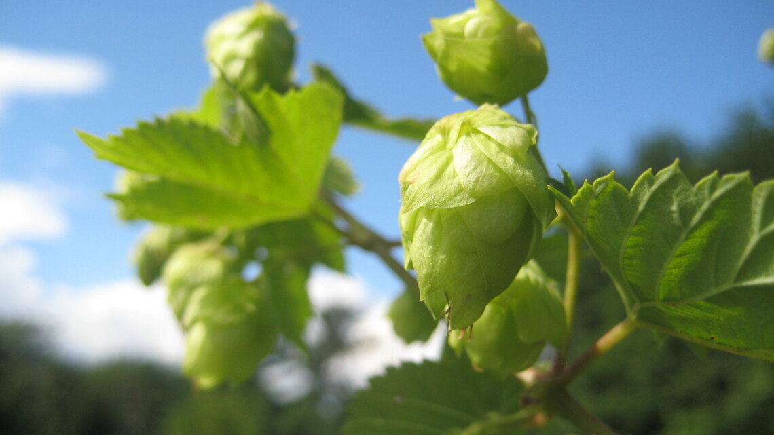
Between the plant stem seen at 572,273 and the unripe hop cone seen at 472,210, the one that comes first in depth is the unripe hop cone.
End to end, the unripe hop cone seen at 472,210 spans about 3 centimeters.
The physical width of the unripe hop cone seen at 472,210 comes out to 2 centimeters.
